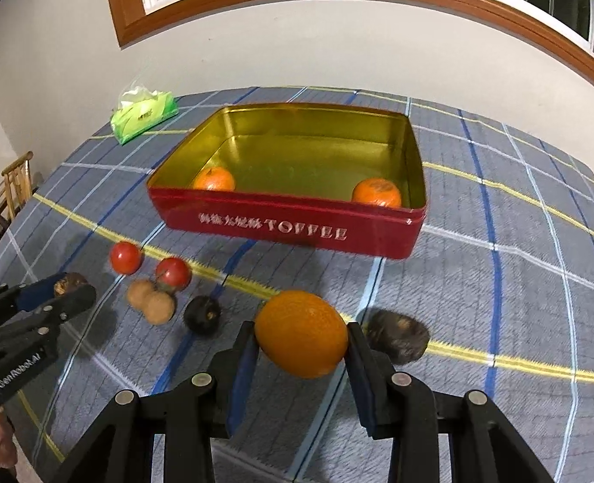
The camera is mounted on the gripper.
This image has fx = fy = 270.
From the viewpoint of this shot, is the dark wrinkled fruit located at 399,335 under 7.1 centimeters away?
nope
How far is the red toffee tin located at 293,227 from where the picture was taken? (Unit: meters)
0.196 meters
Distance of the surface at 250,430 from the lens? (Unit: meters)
0.125 meters
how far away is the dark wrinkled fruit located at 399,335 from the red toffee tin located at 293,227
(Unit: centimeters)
10.7 centimeters
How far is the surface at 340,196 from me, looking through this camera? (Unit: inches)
9.7 inches
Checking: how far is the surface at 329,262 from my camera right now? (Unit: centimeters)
19.8 centimeters
